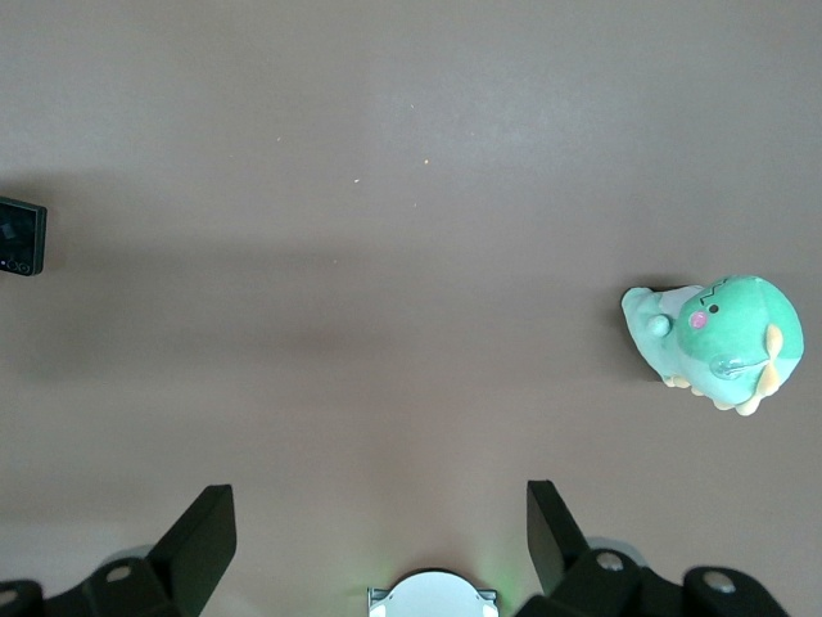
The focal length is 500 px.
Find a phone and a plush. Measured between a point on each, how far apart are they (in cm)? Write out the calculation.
Phone: at (22, 238), depth: about 57.2 cm
Plush: at (714, 342), depth: about 45.5 cm
Gap across the image: about 74.1 cm
Depth gap = 57.2 - 45.5 = 11.7 cm
Distance = sqrt(gap across the image^2 + depth gap^2) = sqrt(74.1^2 + 11.7^2) = 75.0 cm
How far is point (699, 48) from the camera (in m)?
0.535
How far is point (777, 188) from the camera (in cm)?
57.3
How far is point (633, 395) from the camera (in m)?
0.640
